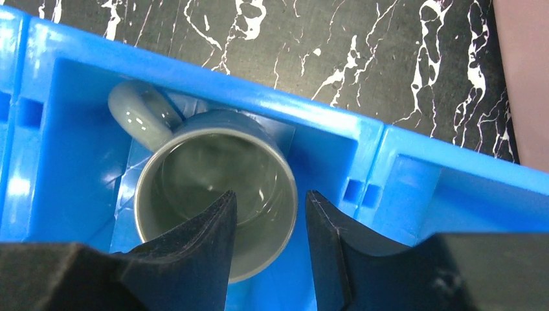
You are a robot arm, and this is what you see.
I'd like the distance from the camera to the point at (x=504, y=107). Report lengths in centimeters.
27.2cm
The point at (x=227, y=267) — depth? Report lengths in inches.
4.5in
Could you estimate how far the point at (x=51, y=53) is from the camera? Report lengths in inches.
4.1in
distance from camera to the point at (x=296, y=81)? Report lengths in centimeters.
23.4cm
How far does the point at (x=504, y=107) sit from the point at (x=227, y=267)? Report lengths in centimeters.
30.6cm
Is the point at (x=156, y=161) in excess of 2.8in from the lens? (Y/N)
Y
